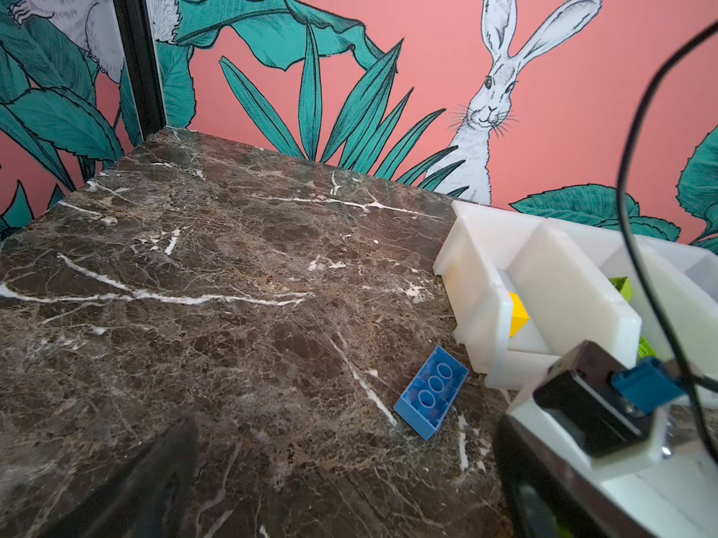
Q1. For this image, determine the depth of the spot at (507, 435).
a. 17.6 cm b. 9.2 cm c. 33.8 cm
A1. b. 9.2 cm

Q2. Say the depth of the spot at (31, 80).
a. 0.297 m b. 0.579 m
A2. a. 0.297 m

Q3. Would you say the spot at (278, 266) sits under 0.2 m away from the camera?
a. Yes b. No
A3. b. No

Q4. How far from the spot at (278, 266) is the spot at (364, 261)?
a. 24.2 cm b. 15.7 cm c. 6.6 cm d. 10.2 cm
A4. d. 10.2 cm

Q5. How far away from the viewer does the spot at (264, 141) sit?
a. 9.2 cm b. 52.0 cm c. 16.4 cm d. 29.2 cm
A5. b. 52.0 cm

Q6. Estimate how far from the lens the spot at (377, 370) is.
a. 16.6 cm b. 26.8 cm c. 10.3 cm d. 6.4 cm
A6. b. 26.8 cm

